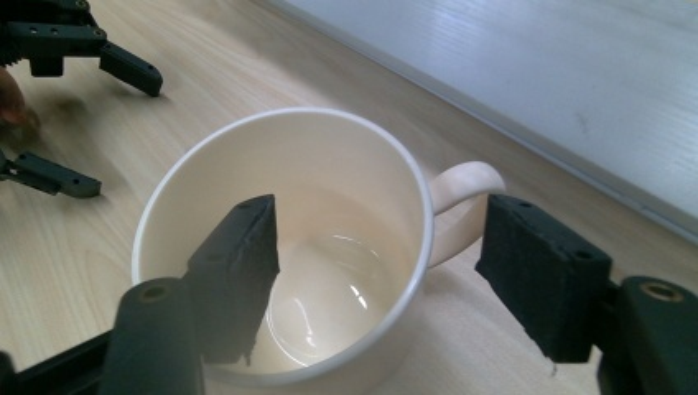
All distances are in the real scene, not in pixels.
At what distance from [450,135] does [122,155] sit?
0.215 meters

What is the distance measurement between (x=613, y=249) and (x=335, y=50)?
8.55 inches

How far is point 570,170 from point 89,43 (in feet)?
0.993

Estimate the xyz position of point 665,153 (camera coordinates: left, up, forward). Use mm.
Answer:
(-158, 21, 177)

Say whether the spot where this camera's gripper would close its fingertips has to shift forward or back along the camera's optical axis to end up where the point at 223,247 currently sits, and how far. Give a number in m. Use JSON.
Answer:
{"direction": "back", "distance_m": 0.039}

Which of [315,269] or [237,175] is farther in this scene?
[315,269]

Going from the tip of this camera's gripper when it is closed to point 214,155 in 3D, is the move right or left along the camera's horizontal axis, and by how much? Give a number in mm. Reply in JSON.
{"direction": "left", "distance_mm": 54}

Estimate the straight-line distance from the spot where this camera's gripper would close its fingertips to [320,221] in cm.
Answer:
7.2

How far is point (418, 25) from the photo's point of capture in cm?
24.8

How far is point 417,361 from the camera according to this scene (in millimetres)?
157

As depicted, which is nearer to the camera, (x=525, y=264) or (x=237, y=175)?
(x=525, y=264)

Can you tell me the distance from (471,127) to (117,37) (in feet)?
1.018

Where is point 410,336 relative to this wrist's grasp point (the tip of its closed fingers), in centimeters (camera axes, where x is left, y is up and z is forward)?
(-1.8, -5.4, 4.3)

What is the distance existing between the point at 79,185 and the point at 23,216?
0.056 metres

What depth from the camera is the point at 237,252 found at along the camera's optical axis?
7.2 centimetres

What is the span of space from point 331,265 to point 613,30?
229mm

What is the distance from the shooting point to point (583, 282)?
0.067m

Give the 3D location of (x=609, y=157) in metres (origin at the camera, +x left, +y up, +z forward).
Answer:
(-0.132, 0.020, 0.179)

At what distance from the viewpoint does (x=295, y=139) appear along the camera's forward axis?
129mm

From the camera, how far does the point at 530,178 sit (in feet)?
0.641

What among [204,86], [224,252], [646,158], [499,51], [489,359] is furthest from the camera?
[204,86]

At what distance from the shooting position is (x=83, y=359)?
0.192 ft

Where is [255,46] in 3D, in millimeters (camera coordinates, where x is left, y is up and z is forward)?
(73, 119, 283)

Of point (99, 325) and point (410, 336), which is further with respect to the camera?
point (99, 325)

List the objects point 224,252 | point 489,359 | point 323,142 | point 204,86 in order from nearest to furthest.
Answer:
point 224,252, point 323,142, point 489,359, point 204,86

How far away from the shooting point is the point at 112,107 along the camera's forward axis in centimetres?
26.5

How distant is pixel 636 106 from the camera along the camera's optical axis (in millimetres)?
193
